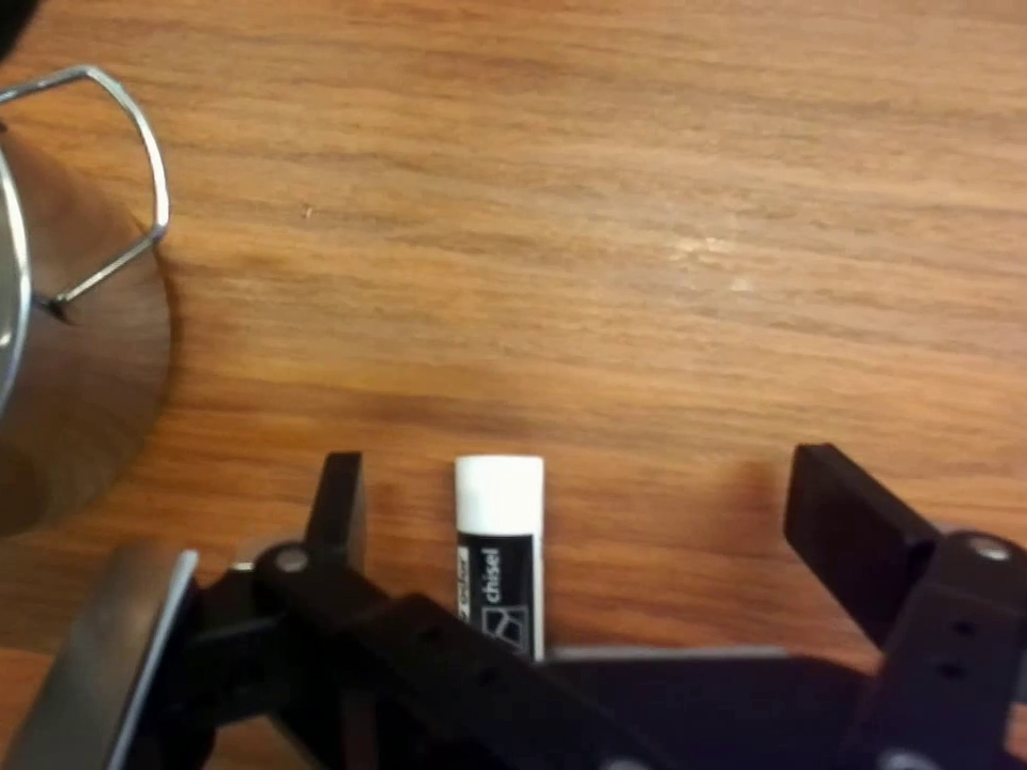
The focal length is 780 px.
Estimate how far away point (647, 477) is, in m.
0.181
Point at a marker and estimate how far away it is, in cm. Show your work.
Pixel: (500, 556)
Edges: (456, 557), (542, 557)
Size in the image = 542 - 456 = 86 px
Actual size ≈ 1.9 cm
Distance = focal length · actual size / size in the image = 780 · 1.9 / 86 = 17.2 cm
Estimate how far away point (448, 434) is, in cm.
18.4
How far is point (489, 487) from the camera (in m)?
0.169
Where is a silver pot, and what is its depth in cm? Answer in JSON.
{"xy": [91, 359], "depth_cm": 14.5}
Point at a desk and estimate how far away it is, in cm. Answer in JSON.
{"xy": [614, 213], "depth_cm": 18.3}
